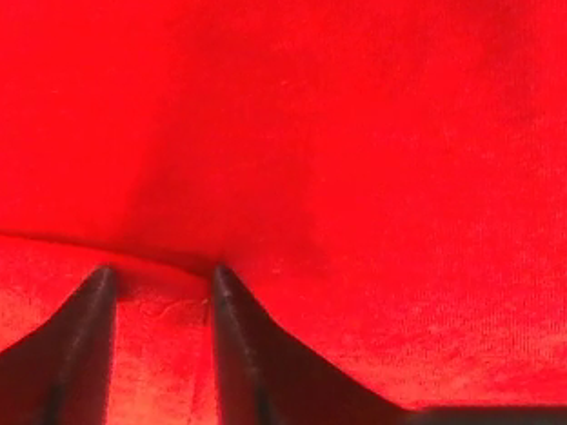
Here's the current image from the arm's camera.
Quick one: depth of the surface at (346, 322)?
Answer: about 15.8 cm
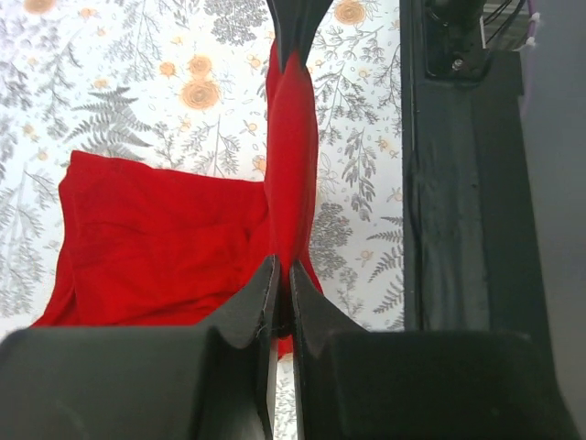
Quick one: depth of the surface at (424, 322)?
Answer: about 34.0 cm
